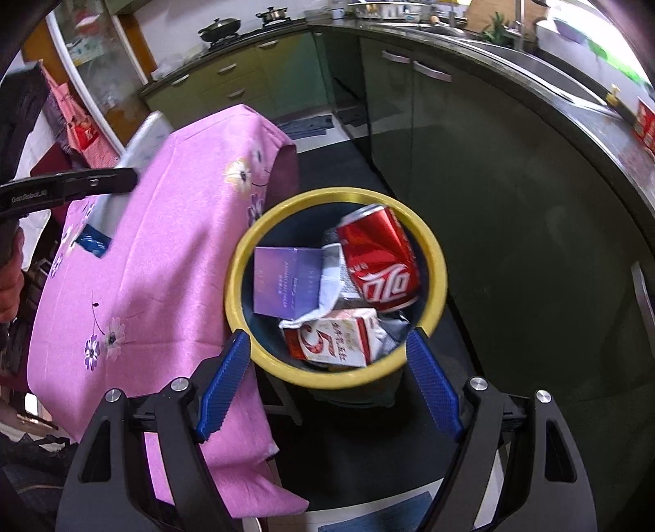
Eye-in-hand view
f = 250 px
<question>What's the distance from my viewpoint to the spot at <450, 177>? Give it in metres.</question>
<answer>0.547</answer>
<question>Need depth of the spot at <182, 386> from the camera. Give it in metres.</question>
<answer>0.068</answer>
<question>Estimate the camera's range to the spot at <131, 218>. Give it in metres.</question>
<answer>0.302</answer>
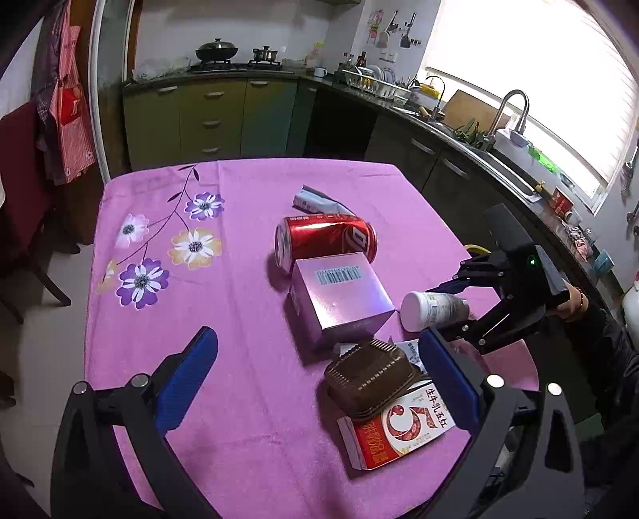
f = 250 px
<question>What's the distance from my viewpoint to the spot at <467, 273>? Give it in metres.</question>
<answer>0.271</answer>
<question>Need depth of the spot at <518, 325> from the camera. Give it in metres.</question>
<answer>0.172</answer>
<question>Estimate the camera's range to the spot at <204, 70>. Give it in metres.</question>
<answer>1.201</answer>
